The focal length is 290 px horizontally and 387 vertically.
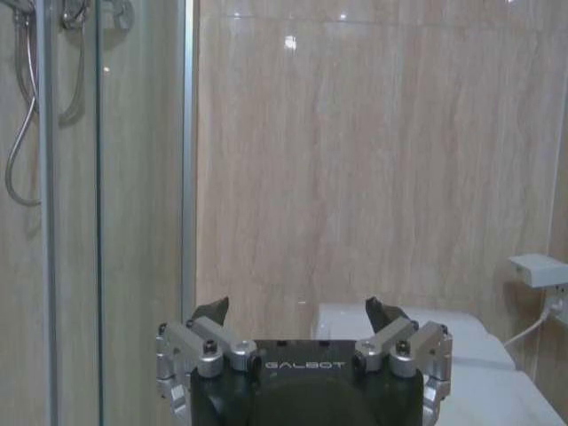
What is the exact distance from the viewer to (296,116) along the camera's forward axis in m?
0.85

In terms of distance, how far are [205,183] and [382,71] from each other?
581 millimetres

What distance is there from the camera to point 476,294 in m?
0.87

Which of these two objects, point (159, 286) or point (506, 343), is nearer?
point (159, 286)

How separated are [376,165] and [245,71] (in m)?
0.44

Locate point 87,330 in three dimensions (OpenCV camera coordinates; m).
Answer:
(-0.366, 0.154, 0.520)

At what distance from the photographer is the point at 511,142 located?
32.58 inches

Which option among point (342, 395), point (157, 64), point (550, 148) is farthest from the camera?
point (550, 148)

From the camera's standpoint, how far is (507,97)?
819 mm

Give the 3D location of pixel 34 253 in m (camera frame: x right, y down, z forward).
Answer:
(-0.777, 0.080, 0.873)

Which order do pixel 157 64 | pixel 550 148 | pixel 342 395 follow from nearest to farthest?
pixel 342 395 < pixel 157 64 < pixel 550 148

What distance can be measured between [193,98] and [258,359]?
0.82 m

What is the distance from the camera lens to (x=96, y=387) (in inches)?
20.55

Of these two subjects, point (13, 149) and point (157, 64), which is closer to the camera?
point (157, 64)

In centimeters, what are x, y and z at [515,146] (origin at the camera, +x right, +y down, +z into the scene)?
(66.2, -15.6, 82.8)

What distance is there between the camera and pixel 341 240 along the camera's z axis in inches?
34.37

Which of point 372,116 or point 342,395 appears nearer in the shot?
point 342,395

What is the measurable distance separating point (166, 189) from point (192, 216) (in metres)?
0.10

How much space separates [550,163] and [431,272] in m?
0.41

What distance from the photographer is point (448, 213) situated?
33.56 inches

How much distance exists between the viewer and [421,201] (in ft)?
2.80

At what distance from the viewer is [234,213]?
2.889ft

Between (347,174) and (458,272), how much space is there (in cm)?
40.5
